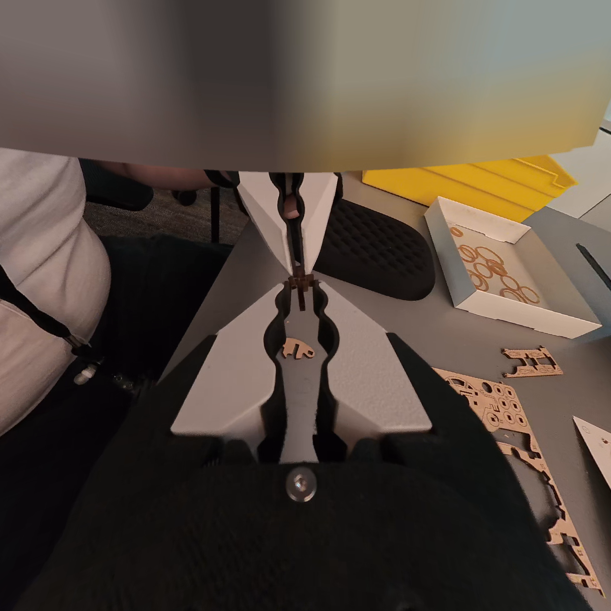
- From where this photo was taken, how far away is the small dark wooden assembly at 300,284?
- ~0.143 m.
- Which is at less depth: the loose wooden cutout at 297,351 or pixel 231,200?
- The loose wooden cutout at 297,351.
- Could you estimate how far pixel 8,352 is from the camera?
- ~0.194 m.
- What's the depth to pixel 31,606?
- ~0.040 m.
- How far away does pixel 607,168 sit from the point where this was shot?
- ~2.319 m.
